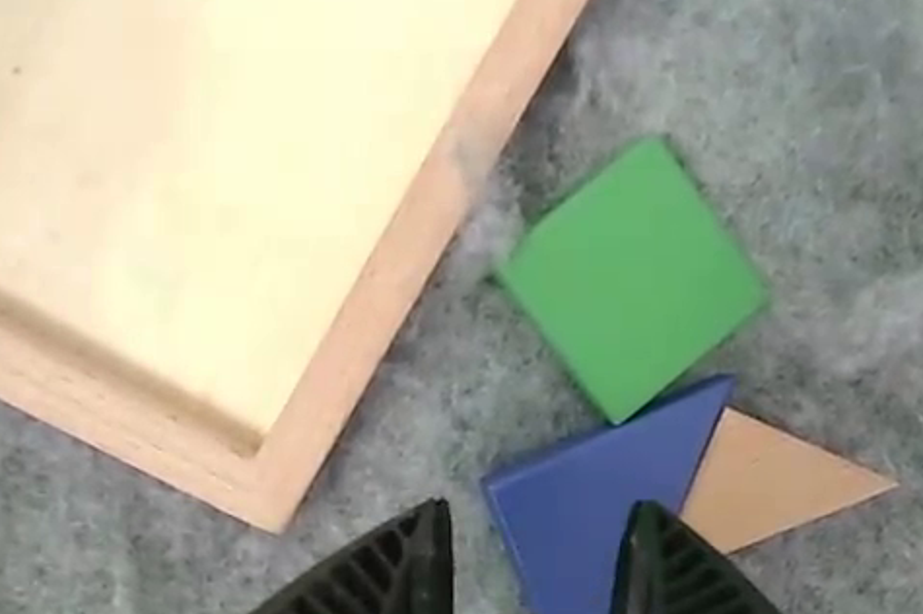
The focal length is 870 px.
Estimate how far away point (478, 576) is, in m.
0.162
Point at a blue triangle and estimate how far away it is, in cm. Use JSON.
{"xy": [562, 502], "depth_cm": 15.3}
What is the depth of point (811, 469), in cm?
15.7
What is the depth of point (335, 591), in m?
0.108
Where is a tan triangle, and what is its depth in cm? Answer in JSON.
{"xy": [764, 482], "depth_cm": 15.6}
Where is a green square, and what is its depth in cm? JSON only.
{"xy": [636, 282], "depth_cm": 15.1}
